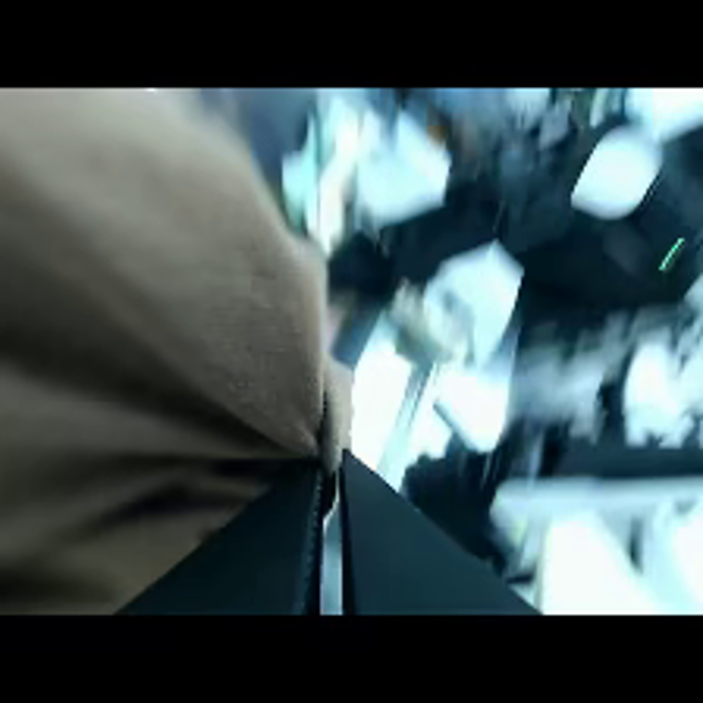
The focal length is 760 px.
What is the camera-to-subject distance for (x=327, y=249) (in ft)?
2.719

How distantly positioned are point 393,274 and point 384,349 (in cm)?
9.2

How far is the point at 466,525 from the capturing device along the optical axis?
2.447 feet

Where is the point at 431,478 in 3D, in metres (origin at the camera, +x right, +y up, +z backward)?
(0.105, -0.117, -0.765)

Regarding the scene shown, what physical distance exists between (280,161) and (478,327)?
32.2cm

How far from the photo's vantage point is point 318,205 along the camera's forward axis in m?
0.837

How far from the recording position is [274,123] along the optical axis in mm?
879

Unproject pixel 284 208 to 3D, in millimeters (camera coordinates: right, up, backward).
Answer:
(-48, 171, -830)

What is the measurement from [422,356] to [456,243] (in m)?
0.154

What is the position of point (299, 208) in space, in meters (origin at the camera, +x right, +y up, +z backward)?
(-0.031, 0.171, -0.831)

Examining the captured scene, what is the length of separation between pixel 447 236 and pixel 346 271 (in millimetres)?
129

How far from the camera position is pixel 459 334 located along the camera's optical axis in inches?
37.23

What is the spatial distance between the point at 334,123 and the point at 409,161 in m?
0.144

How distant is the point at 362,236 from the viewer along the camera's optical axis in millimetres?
834

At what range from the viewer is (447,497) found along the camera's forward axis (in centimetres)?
75.2

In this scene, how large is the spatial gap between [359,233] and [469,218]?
163 millimetres

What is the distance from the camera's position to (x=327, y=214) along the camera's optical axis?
2.718 feet

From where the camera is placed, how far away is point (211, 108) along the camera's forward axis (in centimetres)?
79.5
